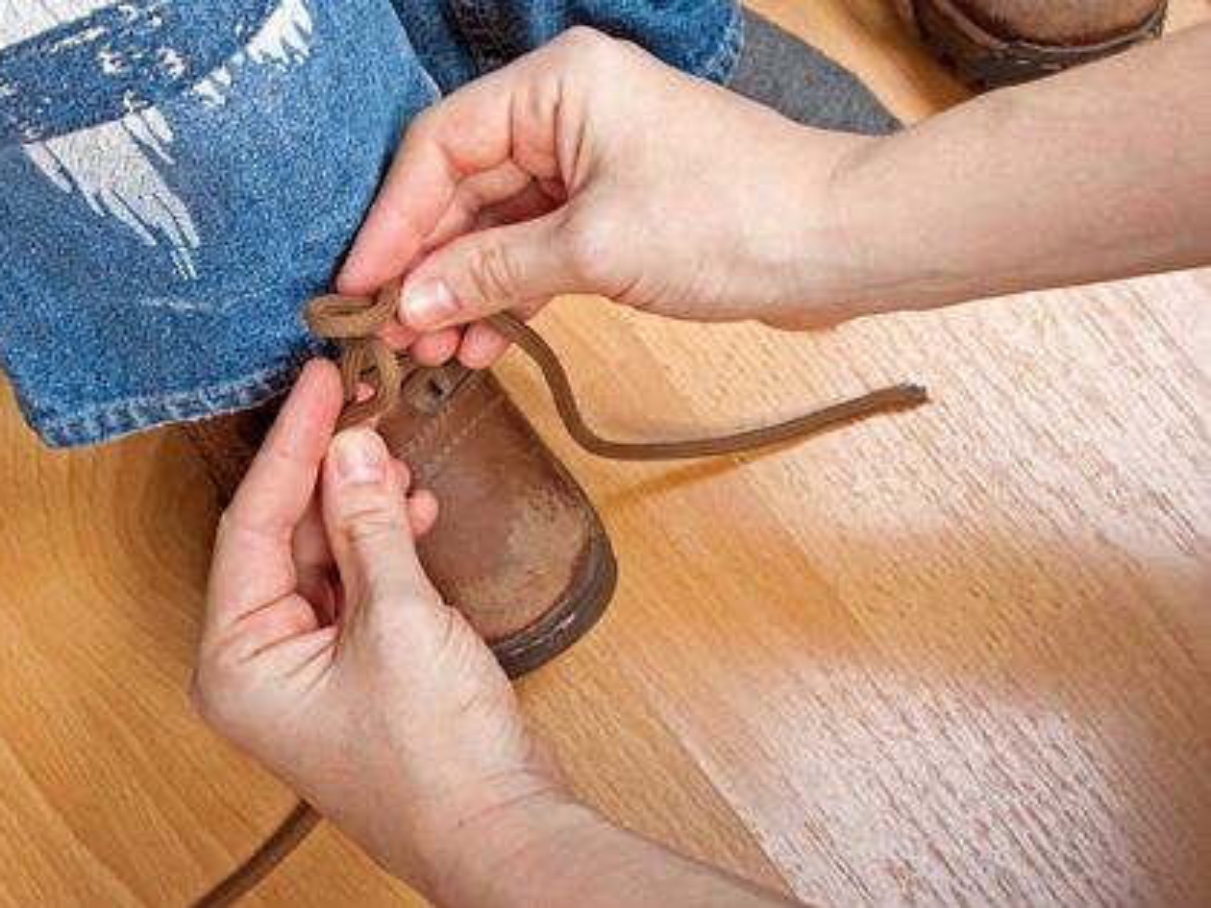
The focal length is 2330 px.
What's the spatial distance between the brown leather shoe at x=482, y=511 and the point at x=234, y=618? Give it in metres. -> My estimate is 0.101 metres.
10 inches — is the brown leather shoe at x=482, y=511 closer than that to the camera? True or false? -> False
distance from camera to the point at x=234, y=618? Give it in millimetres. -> 700 millimetres.
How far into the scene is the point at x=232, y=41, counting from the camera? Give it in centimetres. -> Looks like 63.7 centimetres.
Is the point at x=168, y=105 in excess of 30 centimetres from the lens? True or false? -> True
